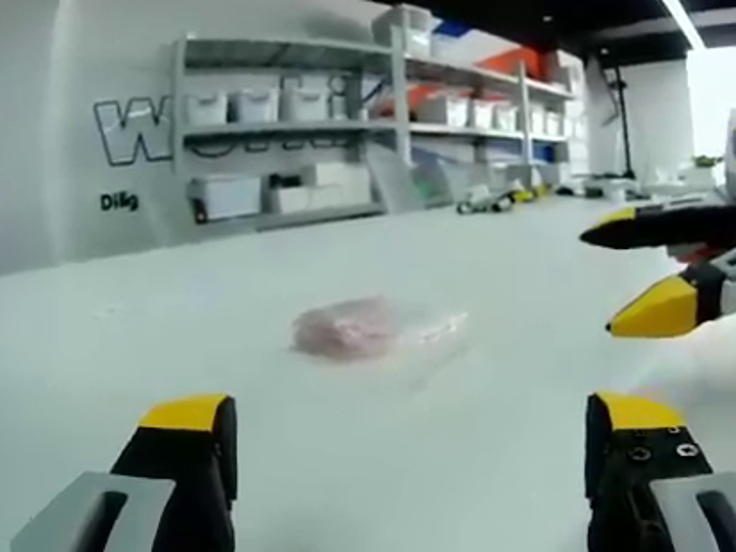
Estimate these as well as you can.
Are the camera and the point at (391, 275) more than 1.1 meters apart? No
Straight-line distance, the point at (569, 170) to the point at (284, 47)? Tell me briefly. 3.942 meters or so.
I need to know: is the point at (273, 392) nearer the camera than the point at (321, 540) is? No
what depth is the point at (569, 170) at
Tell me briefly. Roughly 4.429 meters from the viewpoint.
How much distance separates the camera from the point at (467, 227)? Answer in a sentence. It's about 0.937 meters away.
